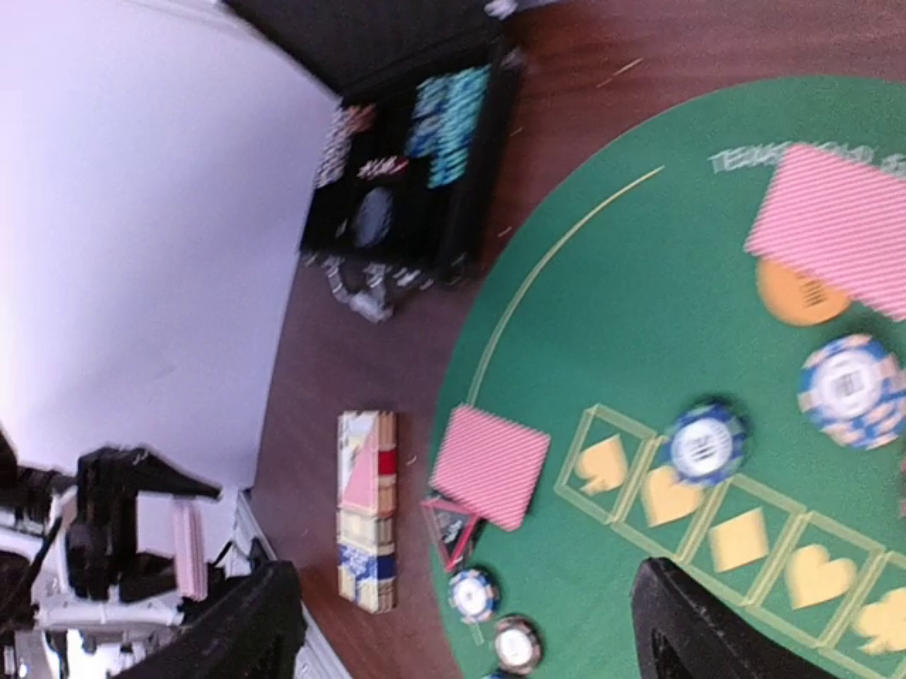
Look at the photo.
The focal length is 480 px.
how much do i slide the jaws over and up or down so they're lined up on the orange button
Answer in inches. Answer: 6.2 inches right / 1.2 inches up.
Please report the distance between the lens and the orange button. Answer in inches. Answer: Approx. 7.3 inches.
